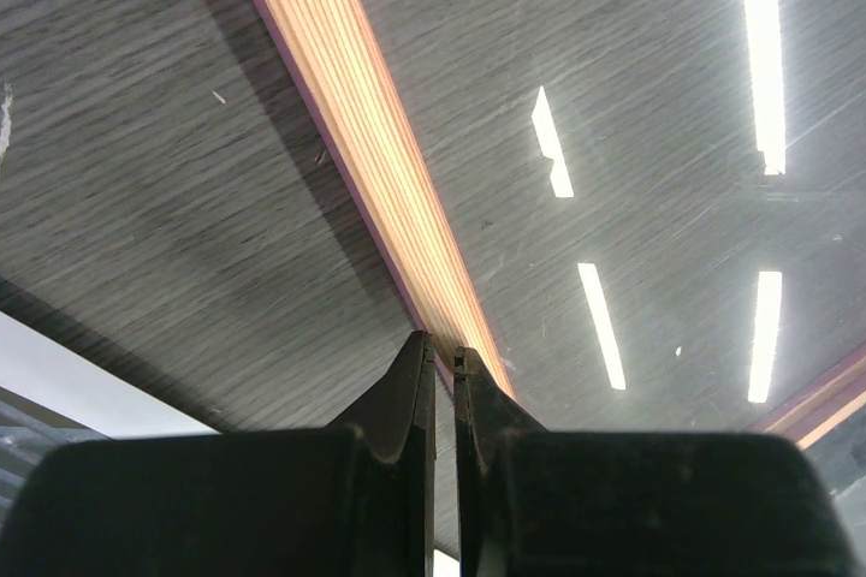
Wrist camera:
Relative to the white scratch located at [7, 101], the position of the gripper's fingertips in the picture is lower.
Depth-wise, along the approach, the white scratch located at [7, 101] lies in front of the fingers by 0.9 cm.
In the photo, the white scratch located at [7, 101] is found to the left of the gripper.
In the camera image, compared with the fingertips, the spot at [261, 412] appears lower.
